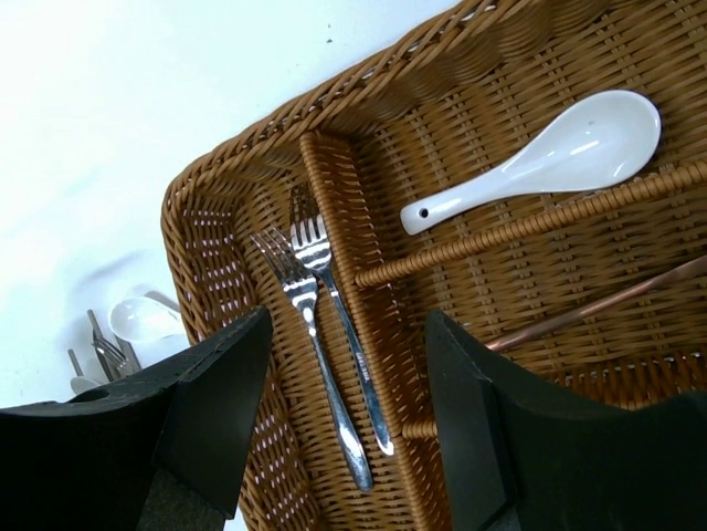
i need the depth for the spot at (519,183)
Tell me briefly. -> That's 227 mm.
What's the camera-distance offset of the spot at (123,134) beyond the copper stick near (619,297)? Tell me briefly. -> My estimate is 173 mm.
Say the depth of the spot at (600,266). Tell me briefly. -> The camera is 225 mm from the spot at (600,266).
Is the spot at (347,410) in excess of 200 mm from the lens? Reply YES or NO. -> YES
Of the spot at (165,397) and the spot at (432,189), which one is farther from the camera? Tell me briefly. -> The spot at (432,189).
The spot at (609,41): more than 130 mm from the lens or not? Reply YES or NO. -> YES
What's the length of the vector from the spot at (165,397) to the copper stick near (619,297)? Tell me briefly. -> It comes to 218 mm.
